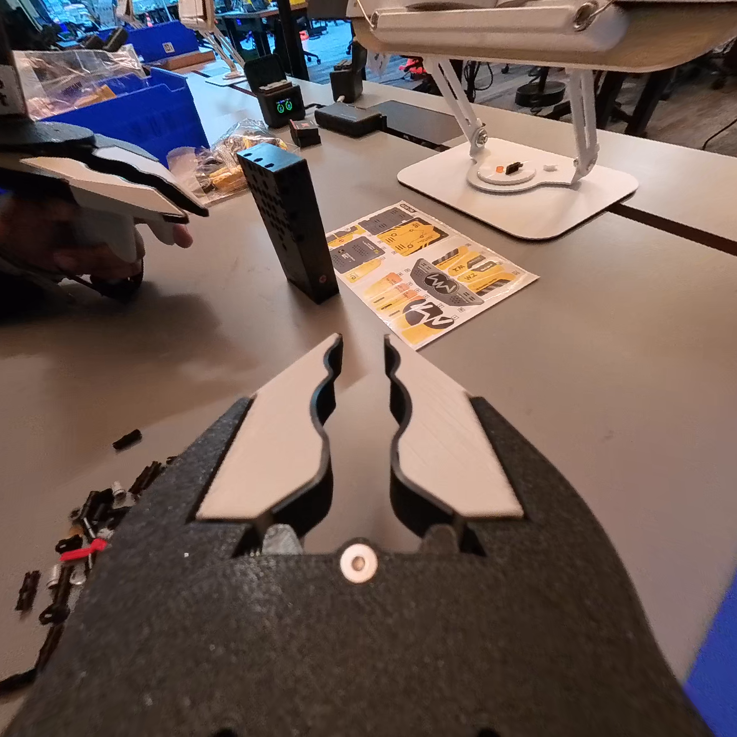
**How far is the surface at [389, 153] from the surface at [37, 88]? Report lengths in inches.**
22.4 in

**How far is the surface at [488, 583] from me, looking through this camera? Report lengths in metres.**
0.050 m

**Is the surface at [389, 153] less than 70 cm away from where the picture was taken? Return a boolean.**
true

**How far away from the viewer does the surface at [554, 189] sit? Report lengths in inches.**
12.9 in

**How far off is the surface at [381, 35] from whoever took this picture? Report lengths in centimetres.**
27.4 cm

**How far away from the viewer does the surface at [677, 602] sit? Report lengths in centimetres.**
12.7 cm

